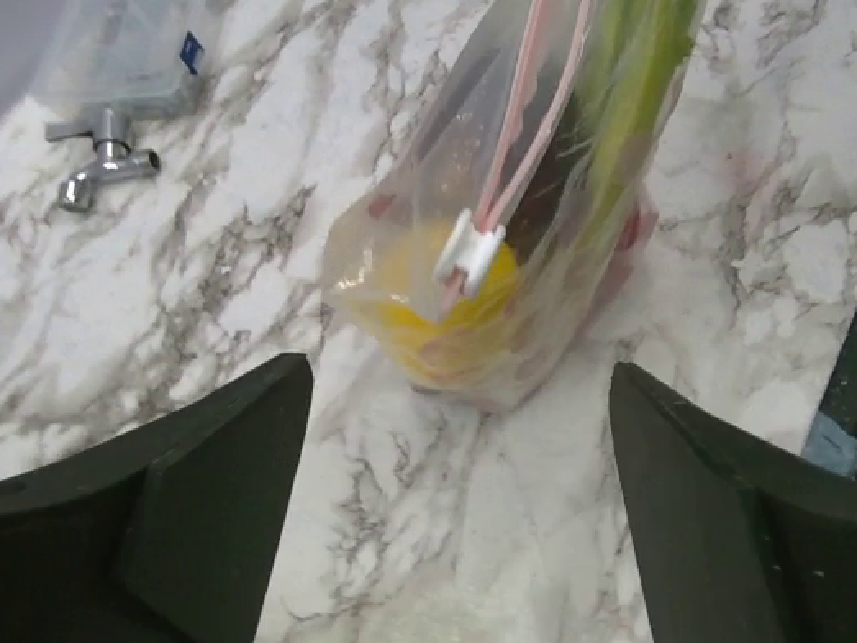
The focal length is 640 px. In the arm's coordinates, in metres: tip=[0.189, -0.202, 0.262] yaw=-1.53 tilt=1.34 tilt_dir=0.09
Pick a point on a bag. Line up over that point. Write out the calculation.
Bag: at (536, 232)
Spot straight below the gripper: (551, 520)
Offset right in the picture ~ 0.014 m (measured in the arm's xy plane; from this camera angle, the point appears left of the landing spot)
Offset up in the picture ~ 0.089 m
Picture right, in the arm's axes = (cos(yaw), sin(yaw)) = (cos(-1.53), sin(-1.53)) = (0.041, -0.999)
Picture up, in the arm's axes = (-sin(yaw), cos(yaw)) = (0.999, 0.041)
Move = offset right * picture right + offset up * picture up = 0.014 * (0.041, -0.999) + 0.089 * (0.999, 0.041) = (0.089, -0.010) m
New position = tip + move = (0.189, -0.202) + (0.089, -0.010) = (0.278, -0.212) m
Length of the move = sqrt(0.089**2 + (-0.010)**2) = 0.090 m
Lined up to begin with (within 0.02 m)? 0.090 >= 0.02, so no
